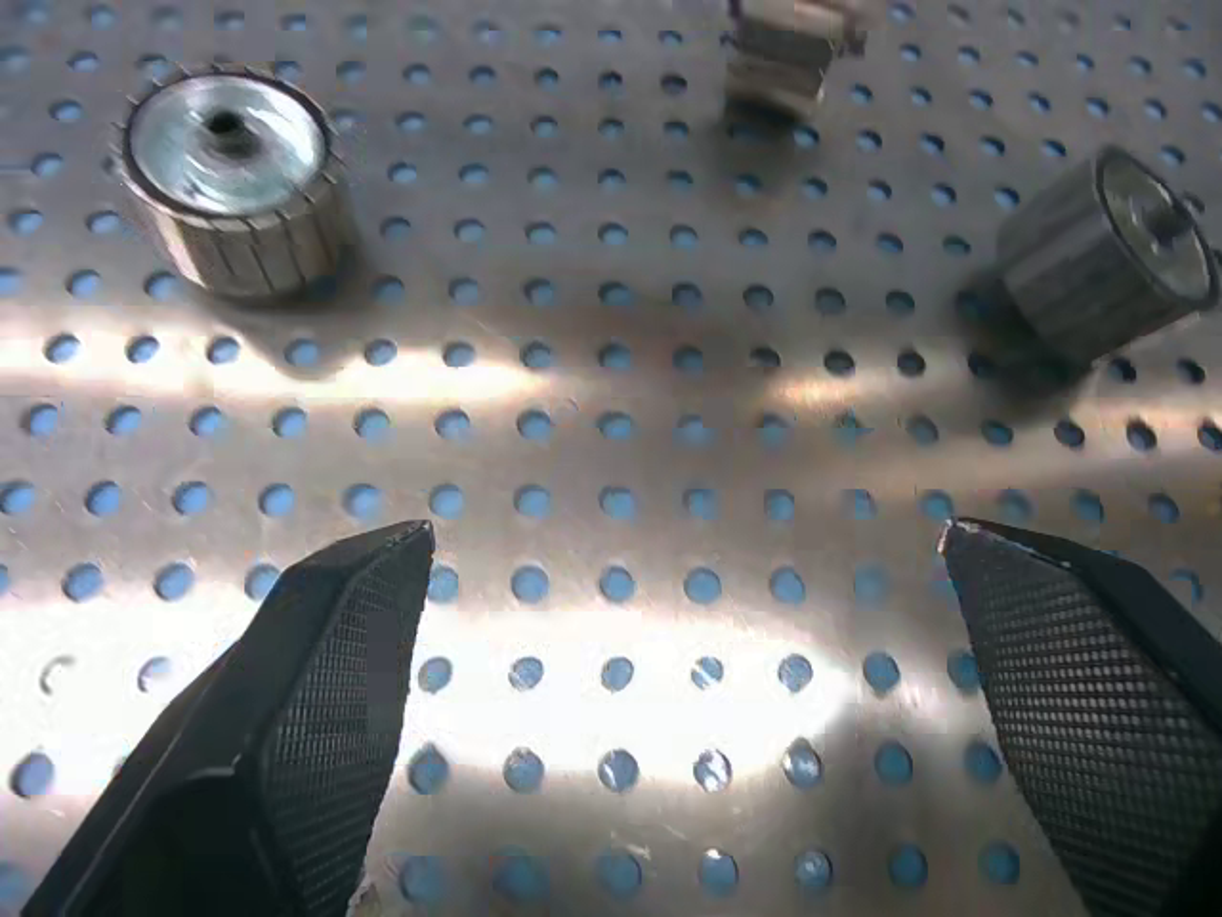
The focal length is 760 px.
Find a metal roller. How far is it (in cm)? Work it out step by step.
Location: (231, 167)
Endpoints: (191, 72), (285, 291)
Apparent size = √((285 - 191)² + (291 - 72)²) = 238 px
True size ≈ 4.6 cm
Depth = focal length × true size / apparent size = 760 × 4.6 / 238 = 14.7 cm
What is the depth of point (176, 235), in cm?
14.5
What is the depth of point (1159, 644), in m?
0.067
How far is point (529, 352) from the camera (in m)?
0.168
